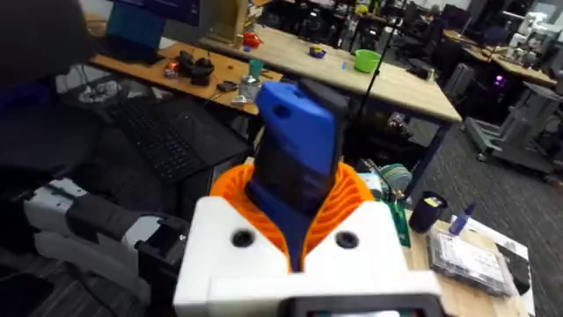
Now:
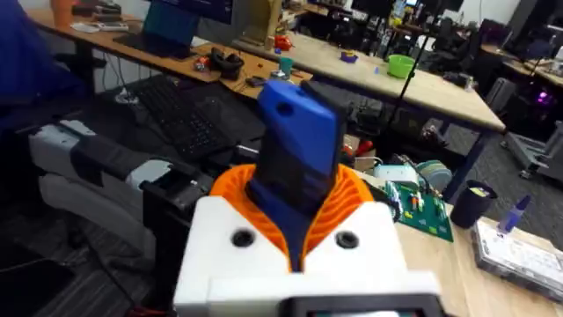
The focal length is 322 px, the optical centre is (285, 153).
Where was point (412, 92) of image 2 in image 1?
[377, 88]
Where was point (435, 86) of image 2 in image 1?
[399, 80]
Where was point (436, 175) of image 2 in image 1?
[398, 178]
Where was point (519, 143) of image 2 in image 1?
[476, 128]
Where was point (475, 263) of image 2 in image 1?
[429, 265]
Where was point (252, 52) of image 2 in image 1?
[221, 51]
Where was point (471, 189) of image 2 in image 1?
[426, 200]
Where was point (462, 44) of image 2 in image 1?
[425, 29]
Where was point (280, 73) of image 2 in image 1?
[250, 79]
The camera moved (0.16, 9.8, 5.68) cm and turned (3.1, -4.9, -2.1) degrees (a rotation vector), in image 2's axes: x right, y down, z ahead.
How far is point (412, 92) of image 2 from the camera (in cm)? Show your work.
Same point in image 1: (377, 88)
Lens distortion: small
Corrected for the turn = (377, 88) rotated by (-3.1, 4.9, 2.1) degrees = (409, 108)
Disparity in y = 108 - 92 = 16 px
Pixels from centre = 108 - 153 = -45 px
Depth = (focal length × move down - pixels from centre × move ahead) / disparity = (322 × 9.8 - (-45) × 5.68) / 16 = (3155.6 - (-255.6)) / 16 = 3411.2 / 16 = 213.2 cm
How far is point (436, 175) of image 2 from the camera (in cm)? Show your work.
Same point in image 1: (398, 178)
Lens distortion: small
Corrected for the turn = (398, 178) rotated by (-3.1, 4.9, 2.1) degrees = (429, 202)
Disparity in y = 202 - 175 = 27 px
Pixels from centre = 202 - 153 = 49 px
Depth = (focal length × move down - pixels from centre × move ahead) / disparity = (322 × 9.8 - 49 × 5.68) / 27 = (3155.6 - 278.32) / 27 = 2877.28 / 27 = 106.6 cm
